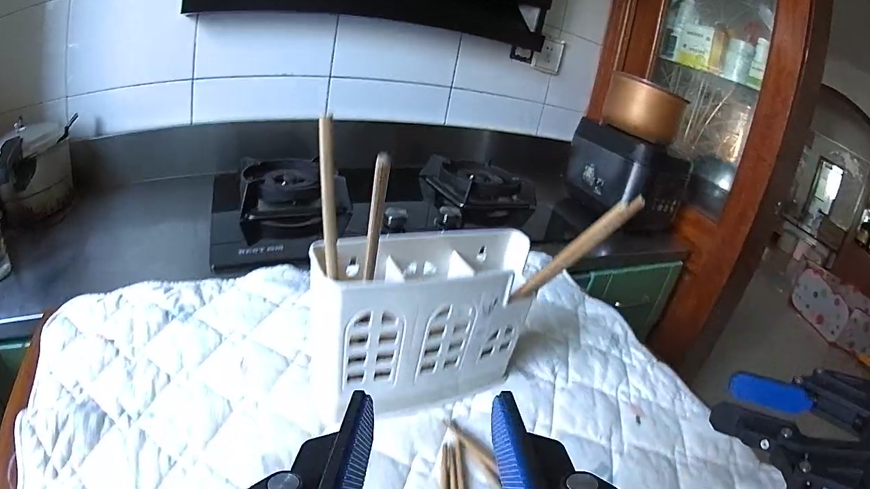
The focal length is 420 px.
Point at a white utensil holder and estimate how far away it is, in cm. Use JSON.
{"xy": [428, 332], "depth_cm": 32.3}
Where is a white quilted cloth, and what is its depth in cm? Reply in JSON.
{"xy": [167, 390], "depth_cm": 32.9}
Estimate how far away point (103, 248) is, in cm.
53.3
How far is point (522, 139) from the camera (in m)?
1.189
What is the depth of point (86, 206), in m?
0.644
